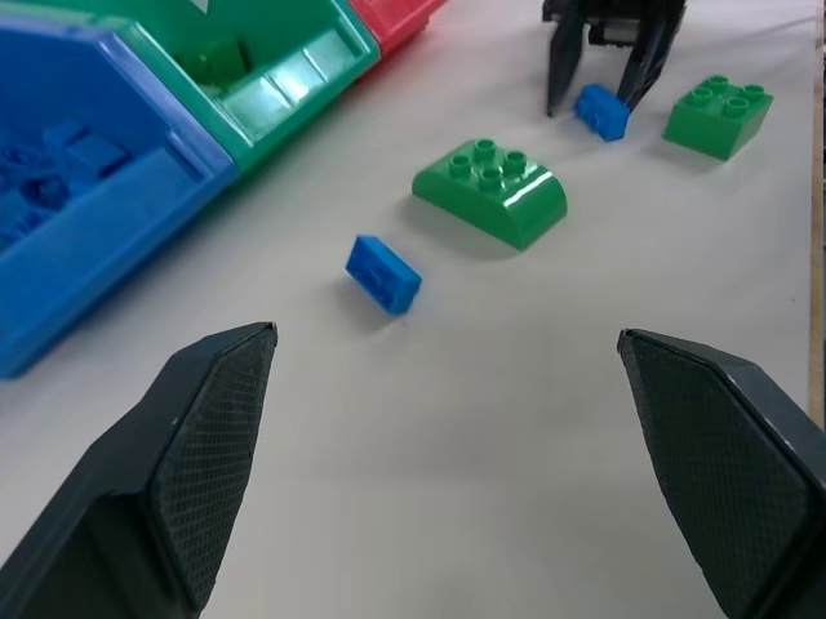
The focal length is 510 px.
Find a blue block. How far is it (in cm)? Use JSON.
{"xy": [382, 274], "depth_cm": 18.2}
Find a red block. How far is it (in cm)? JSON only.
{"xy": [394, 22], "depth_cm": 28.6}
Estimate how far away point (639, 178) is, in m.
0.23
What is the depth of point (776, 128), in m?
0.24
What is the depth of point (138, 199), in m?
0.18
